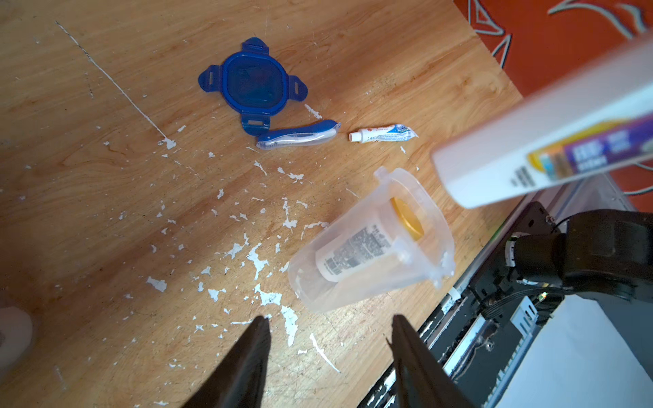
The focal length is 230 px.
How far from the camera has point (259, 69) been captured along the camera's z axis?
29.8 centimetres

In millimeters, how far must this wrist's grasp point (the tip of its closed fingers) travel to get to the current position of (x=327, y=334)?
190

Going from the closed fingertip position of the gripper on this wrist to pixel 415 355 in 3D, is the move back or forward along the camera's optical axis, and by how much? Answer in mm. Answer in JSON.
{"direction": "back", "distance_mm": 25}

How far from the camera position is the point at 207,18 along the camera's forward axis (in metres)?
0.302

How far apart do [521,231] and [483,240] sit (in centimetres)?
7.8

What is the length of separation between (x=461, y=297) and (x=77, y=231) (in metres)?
0.449

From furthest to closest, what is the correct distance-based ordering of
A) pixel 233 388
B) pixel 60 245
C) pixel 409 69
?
1. pixel 409 69
2. pixel 60 245
3. pixel 233 388

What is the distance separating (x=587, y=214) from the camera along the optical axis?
277 mm

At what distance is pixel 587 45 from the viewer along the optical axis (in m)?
0.394

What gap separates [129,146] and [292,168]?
17.5 centimetres

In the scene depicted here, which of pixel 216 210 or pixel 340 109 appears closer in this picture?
pixel 216 210

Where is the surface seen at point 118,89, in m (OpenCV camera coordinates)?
(-0.237, -0.113, 0.255)

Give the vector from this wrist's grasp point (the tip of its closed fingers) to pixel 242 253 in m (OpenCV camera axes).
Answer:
(-0.097, 0.008, 0.159)

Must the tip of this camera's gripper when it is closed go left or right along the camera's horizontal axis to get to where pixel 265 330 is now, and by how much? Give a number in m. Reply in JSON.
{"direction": "left", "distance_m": 0.026}

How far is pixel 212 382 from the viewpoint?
0.205 feet

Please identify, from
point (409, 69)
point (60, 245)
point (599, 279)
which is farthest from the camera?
point (409, 69)

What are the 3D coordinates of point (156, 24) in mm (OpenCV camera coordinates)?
(-214, -199, 282)

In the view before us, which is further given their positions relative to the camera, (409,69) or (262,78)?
(409,69)

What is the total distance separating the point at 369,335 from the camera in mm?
271

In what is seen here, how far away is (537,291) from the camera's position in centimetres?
34.5

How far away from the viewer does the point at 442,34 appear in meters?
0.415

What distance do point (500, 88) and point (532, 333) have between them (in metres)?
0.387

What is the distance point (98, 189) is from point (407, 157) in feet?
1.208

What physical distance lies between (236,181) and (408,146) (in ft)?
0.803

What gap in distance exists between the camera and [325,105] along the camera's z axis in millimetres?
321

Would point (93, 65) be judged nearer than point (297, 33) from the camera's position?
Yes

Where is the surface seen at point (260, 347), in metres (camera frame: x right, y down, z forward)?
(-0.026, 0.053, 0.086)
